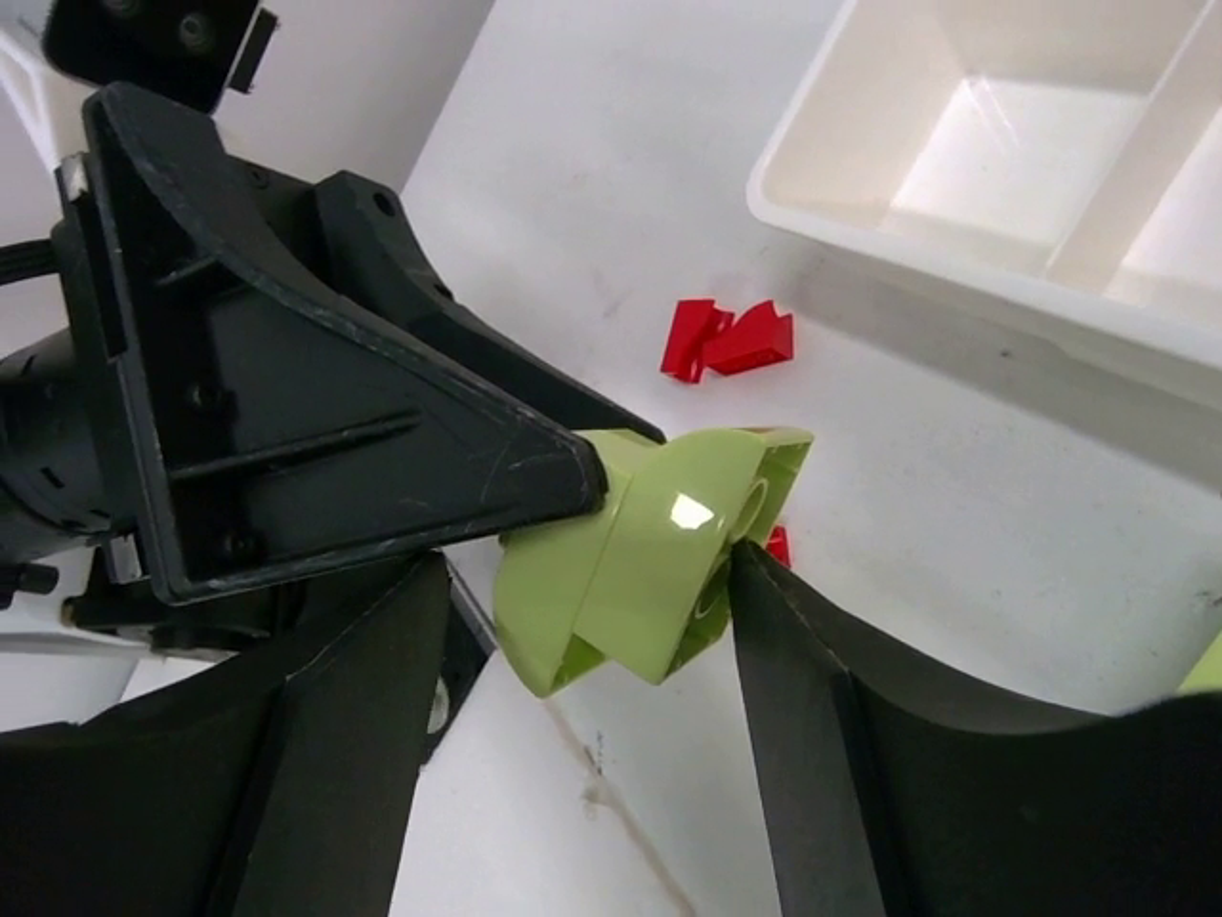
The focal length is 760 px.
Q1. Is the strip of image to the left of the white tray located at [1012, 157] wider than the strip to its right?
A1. yes

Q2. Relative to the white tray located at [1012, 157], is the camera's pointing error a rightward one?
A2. no

